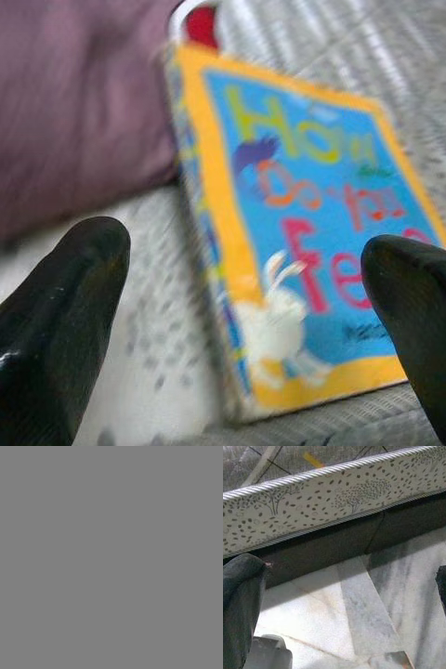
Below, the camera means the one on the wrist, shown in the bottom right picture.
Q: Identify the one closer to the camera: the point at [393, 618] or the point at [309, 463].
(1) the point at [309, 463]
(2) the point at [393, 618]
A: 1
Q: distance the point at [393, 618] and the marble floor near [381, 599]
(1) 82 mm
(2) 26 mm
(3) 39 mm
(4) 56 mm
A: 4
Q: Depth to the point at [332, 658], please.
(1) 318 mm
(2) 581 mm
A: 2
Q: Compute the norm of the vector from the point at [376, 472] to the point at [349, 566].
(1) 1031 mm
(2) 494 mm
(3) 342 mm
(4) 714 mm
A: 3
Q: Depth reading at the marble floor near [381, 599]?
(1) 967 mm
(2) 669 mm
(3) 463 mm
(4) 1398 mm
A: 2
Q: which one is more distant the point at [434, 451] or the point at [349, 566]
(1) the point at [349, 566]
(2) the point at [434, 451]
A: 1
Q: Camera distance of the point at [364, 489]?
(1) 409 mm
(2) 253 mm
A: 1
